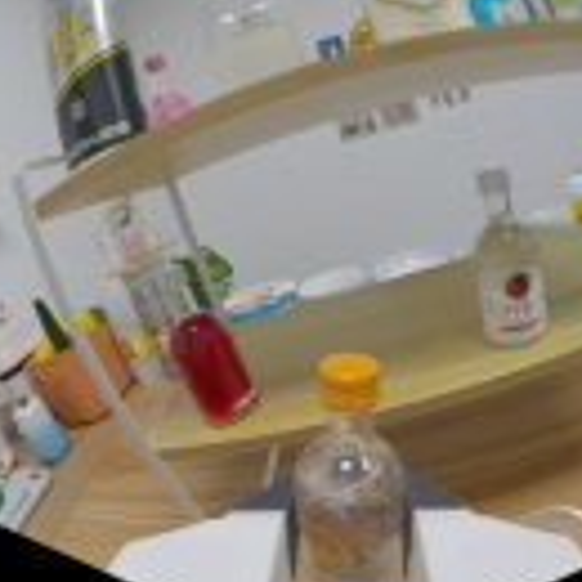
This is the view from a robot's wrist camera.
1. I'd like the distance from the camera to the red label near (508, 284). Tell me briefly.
The red label near (508, 284) lies at roughly 17.9 centimetres from the camera.
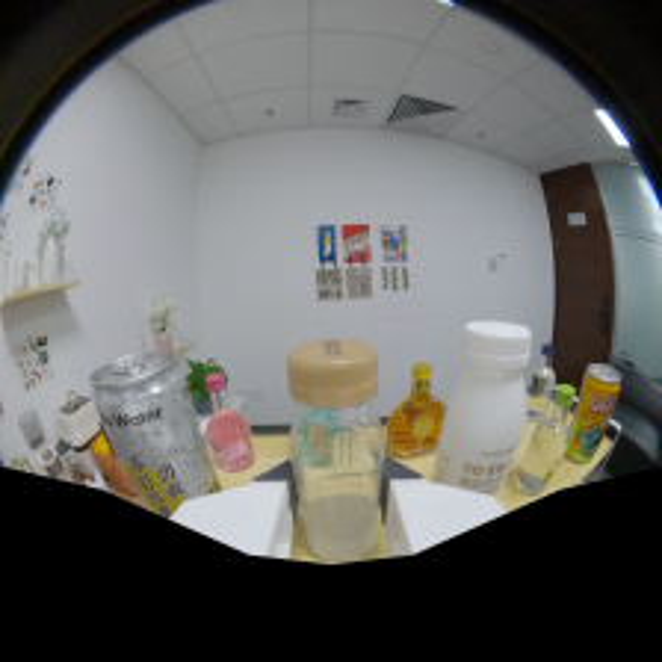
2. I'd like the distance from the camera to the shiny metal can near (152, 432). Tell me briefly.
The shiny metal can near (152, 432) lies at roughly 8.5 centimetres from the camera.
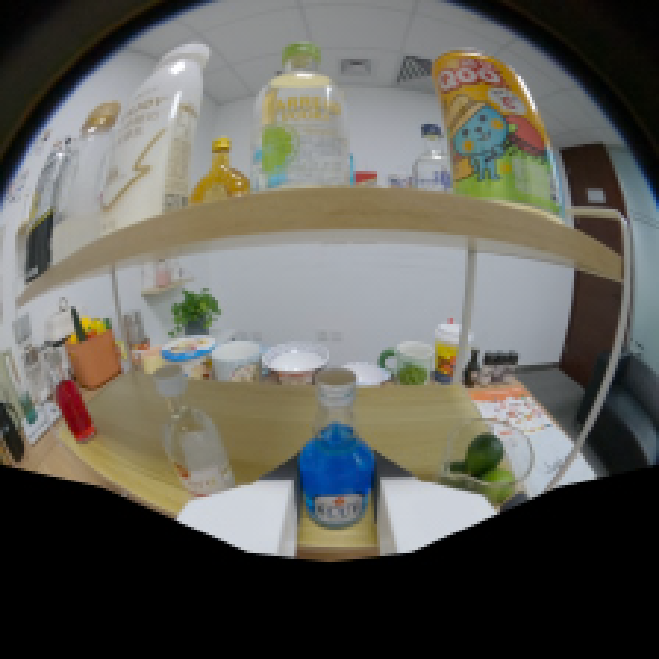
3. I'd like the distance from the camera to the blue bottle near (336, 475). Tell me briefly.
The blue bottle near (336, 475) lies at roughly 11.1 centimetres from the camera.
